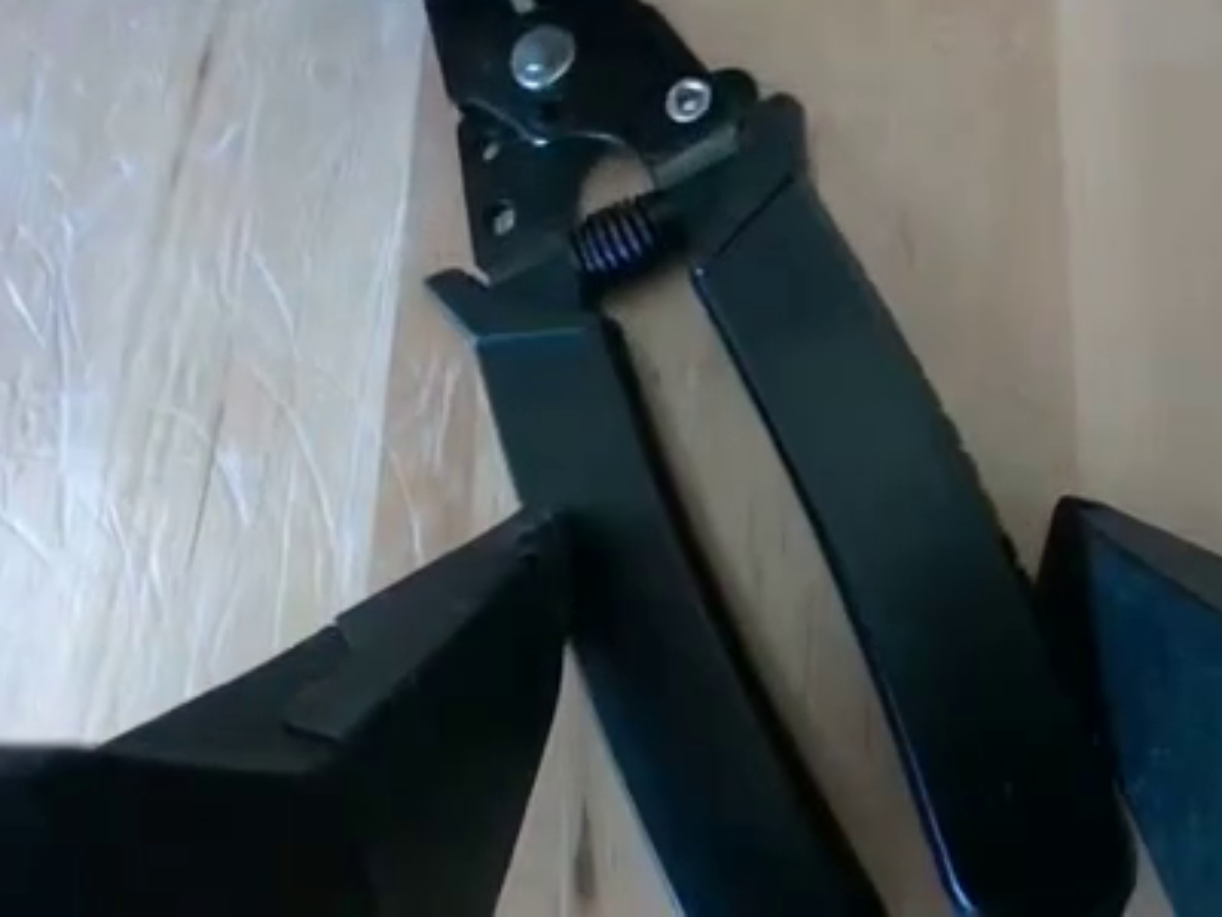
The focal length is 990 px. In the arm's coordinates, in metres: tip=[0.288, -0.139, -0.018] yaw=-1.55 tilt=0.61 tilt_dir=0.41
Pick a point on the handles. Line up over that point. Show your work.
Handles: at (792, 429)
Going straight down, the gripper lands at: (831, 547)
Gap right in the picture ≈ -0.001 m
Gap up in the picture ≈ 0.011 m
Picture right, in the arm's axes = (cos(yaw), sin(yaw)) = (cos(-1.55), sin(-1.55)) = (0.021, -1.000)
Picture up, in the arm's axes = (-sin(yaw), cos(yaw)) = (1.000, 0.021)
Move = gap right × picture right + gap up × picture up = -0.001 × (0.021, -1.000) + 0.011 × (1.000, 0.021) = (0.011, 0.001) m
Goal = tip + move = (0.288, -0.139) + (0.011, 0.001) = (0.299, -0.138) m
Length of the move = √(0.011² + 0.001²) = 0.011 m
Lined up to begin with (within 0.02 m)? 0.011 < 0.02, so yes
